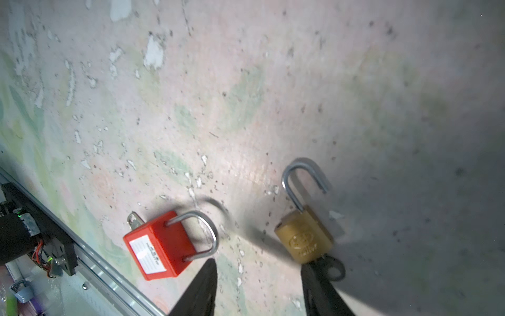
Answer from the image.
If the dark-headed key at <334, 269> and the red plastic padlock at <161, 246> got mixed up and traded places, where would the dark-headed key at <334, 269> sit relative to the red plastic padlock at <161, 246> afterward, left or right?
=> left
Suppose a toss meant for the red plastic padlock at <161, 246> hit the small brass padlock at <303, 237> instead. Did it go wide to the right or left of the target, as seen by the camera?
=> right
